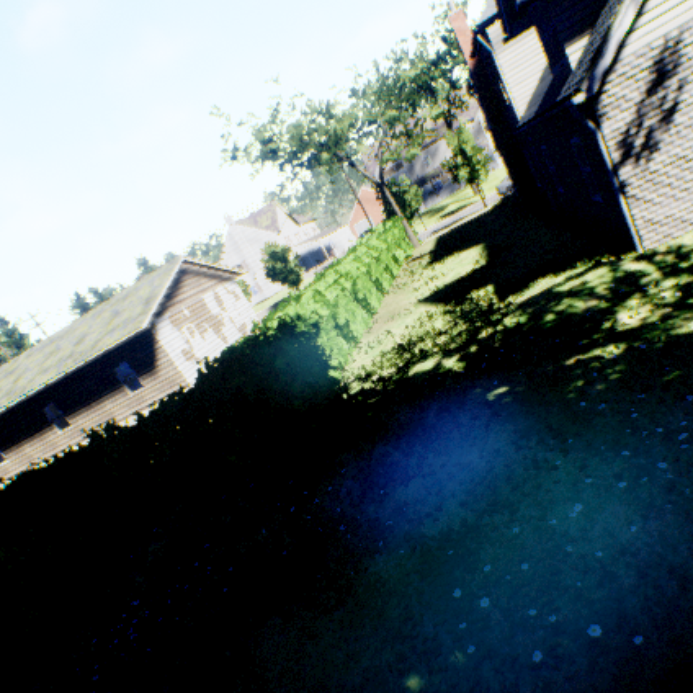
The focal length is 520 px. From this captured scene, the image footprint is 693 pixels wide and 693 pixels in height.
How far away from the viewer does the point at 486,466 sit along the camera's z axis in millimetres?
6436

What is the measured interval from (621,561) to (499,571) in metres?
1.10

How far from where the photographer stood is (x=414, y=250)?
38.0 m

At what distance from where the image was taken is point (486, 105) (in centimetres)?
2350

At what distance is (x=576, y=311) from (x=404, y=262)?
25.1 metres

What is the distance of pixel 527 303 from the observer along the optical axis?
10.9 metres

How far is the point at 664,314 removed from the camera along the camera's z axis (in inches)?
309

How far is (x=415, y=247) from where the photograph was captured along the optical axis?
39.9 m

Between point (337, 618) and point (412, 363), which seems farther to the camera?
point (412, 363)

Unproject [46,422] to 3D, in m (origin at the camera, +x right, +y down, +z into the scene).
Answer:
(-15.19, 4.01, 27.55)

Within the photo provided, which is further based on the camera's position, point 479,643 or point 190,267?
point 190,267

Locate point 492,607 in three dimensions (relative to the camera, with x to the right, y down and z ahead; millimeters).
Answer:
(1321, 2338, 4410)

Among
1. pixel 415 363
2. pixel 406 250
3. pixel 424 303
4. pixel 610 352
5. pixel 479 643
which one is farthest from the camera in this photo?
pixel 406 250

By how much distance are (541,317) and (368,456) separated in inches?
168

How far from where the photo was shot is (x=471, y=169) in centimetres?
4541

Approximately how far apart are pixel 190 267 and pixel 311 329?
18.0 meters

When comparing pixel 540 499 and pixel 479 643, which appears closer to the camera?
pixel 479 643

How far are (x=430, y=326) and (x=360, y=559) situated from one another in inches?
383

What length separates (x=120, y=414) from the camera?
26.5 metres

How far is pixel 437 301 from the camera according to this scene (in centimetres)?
1758

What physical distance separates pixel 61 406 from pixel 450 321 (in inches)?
850

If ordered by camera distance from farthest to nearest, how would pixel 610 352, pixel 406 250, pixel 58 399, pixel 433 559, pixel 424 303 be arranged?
pixel 406 250 → pixel 58 399 → pixel 424 303 → pixel 610 352 → pixel 433 559

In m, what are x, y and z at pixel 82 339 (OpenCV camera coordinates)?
(-13.07, -0.24, 27.24)
